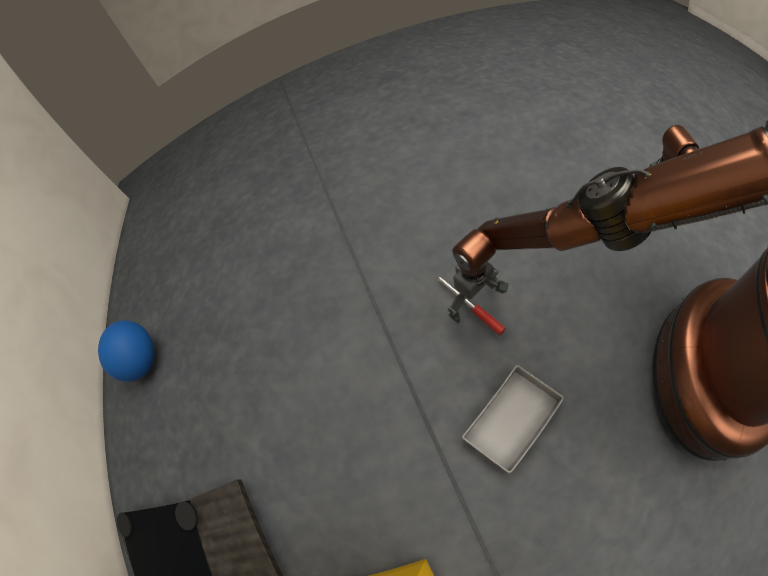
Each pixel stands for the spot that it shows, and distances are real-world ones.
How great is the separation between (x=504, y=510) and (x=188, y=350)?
1232 mm

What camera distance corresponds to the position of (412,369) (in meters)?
0.948

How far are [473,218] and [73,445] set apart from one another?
6.175ft

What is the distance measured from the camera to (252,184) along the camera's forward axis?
156.8 cm

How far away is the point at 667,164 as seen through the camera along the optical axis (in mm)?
321

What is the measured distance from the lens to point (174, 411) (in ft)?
3.492

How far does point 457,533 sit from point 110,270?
2192 mm

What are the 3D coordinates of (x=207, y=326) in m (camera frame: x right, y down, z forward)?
(-0.699, 0.152, 1.210)

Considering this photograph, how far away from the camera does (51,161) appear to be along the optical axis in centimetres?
121.7

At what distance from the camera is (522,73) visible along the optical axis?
1.542 meters

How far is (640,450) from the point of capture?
661mm

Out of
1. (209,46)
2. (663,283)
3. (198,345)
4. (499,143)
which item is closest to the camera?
(663,283)

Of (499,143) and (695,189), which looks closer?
(695,189)

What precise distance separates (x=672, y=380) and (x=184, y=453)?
1535 millimetres

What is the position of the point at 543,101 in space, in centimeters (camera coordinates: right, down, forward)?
(79.6, -93.1, 138.3)

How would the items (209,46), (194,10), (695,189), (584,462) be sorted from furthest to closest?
(209,46) > (194,10) > (584,462) > (695,189)

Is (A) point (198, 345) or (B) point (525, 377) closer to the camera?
(B) point (525, 377)

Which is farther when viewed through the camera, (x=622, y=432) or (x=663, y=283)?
(x=663, y=283)

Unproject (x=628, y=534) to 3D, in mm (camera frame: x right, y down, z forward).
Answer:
(650, 655, 560)

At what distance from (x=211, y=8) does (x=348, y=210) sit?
472.9cm

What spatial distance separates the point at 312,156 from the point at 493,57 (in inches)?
51.42

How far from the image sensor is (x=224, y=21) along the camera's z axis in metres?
3.447

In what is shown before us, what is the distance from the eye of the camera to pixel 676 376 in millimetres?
596
